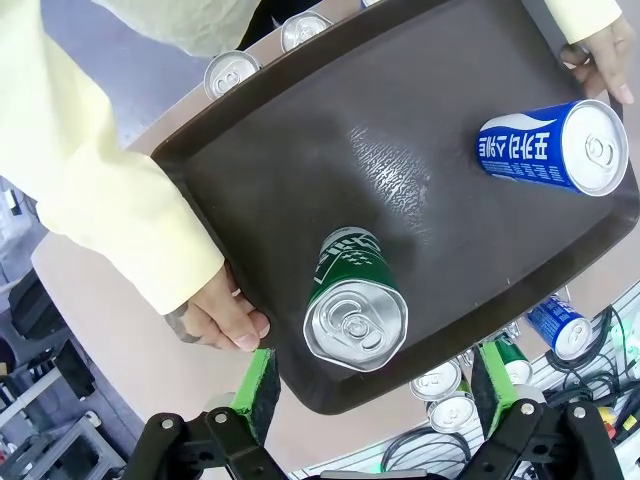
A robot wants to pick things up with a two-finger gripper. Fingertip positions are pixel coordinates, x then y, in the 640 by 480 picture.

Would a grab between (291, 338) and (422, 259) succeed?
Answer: Yes

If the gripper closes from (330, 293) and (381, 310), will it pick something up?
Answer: No

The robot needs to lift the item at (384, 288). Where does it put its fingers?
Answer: [[290, 305], [421, 297]]

